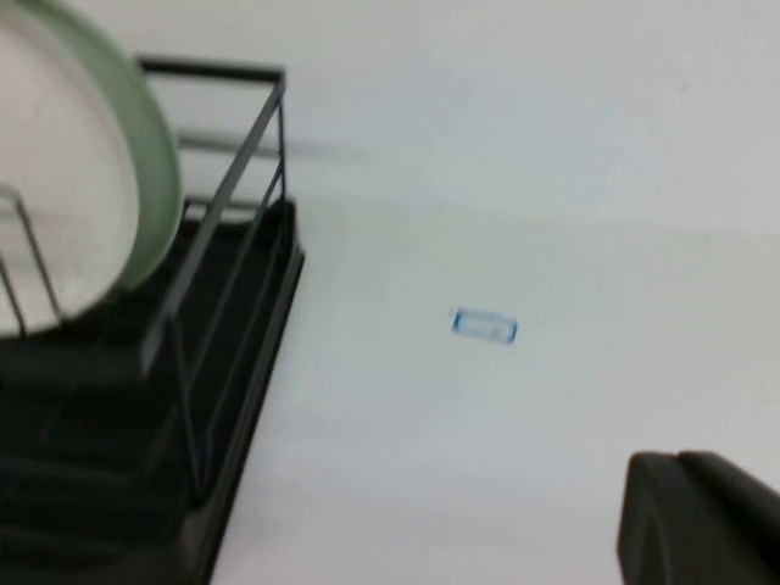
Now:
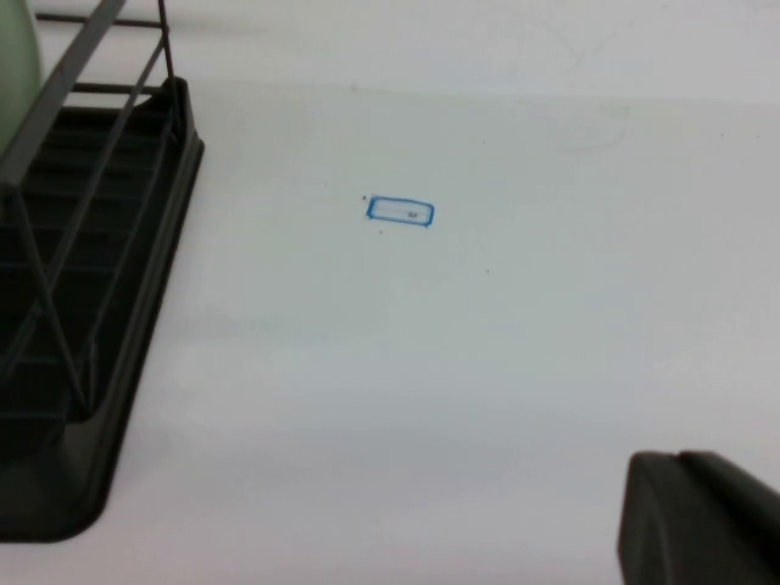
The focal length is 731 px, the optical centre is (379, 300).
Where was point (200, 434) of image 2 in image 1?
[294, 529]
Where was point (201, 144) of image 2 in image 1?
[302, 257]
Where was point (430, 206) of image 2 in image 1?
[513, 322]
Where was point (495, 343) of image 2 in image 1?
[573, 460]
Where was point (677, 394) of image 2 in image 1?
hidden
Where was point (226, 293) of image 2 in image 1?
[321, 395]
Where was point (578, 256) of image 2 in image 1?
[656, 380]
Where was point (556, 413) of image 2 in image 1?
hidden
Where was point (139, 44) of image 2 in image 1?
[254, 165]
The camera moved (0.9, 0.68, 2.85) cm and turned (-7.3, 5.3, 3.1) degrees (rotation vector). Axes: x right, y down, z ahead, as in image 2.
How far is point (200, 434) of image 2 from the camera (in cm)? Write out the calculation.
Match in image 1: (294, 529)
Lens distortion: small
With the camera's turn undone = (294, 529) rotated by (7.3, -5.3, -3.1) degrees = (238, 439)
Parallax in x = 238 - 200 = 38 px
Pixels from centre = 238 - 379 = -141 px
Depth = (focal length * move right - pixels from centre * move ahead) / parallax = (731 * 0.9 - (-141) * 2.85) / 38 = (657.9 - (-401.85)) / 38 = 1059.75 / 38 = 27.9 cm
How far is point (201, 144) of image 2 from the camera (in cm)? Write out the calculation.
Match in image 1: (302, 257)
Lens distortion: small
With the camera's turn undone = (302, 257) rotated by (7.3, -5.3, -3.1) degrees = (226, 167)
Parallax in x = 226 - 201 = 25 px
Pixels from centre = 226 - 379 = -153 px
Depth = (focal length * move right - pixels from centre * move ahead) / parallax = (731 * 0.9 - (-153) * 2.85) / 25 = (657.9 - (-436.05)) / 25 = 1093.95 / 25 = 43.8 cm
